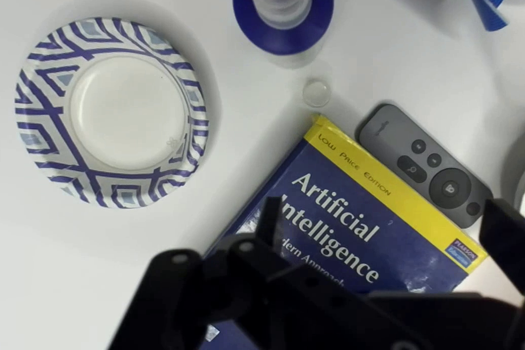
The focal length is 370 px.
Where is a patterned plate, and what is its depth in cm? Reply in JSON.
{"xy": [111, 180], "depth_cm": 32.0}
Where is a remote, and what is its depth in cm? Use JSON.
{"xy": [424, 163], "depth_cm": 33.4}
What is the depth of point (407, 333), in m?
0.073
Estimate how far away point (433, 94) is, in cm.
32.8
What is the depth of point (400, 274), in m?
0.313
